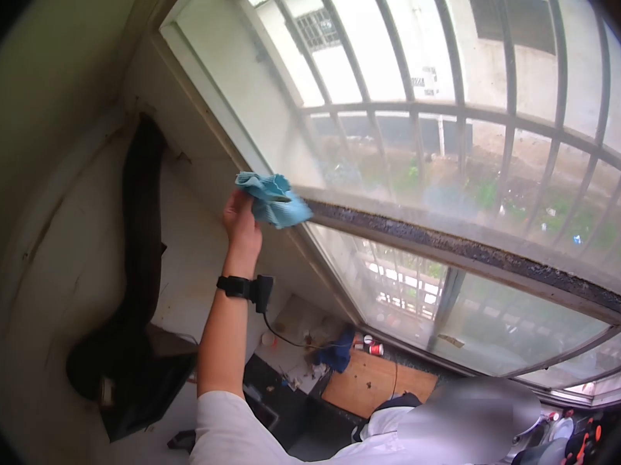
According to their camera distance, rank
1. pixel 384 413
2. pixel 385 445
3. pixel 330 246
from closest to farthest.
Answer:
1. pixel 385 445
2. pixel 384 413
3. pixel 330 246

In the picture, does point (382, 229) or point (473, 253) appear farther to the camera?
point (382, 229)

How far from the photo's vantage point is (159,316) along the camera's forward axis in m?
1.039

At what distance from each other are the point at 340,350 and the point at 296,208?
115.0 cm

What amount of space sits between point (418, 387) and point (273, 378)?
96.3 cm

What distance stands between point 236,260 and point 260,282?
5.8cm

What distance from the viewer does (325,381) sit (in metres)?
1.325

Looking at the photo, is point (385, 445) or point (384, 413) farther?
point (384, 413)

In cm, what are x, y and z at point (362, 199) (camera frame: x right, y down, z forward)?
(10.7, -6.8, 48.2)

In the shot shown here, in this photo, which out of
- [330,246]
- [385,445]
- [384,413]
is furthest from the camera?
[330,246]

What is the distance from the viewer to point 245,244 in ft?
1.376

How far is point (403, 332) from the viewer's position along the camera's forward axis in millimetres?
1259

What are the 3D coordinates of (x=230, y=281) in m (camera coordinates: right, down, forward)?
(-0.139, 0.085, 0.392)

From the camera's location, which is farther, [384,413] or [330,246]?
[330,246]

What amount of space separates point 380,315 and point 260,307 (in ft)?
3.928

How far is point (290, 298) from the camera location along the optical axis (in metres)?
1.829

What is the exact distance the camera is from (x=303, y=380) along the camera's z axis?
4.545 feet

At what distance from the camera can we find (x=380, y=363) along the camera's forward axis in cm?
128.7

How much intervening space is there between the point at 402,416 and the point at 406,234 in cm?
44.8

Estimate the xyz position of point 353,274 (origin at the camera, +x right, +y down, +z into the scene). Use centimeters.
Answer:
(21.0, 20.8, 115.6)

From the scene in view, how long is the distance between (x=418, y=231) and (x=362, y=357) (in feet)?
3.985

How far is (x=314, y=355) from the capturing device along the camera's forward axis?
55.26 inches

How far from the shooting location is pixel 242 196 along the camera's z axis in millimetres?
449
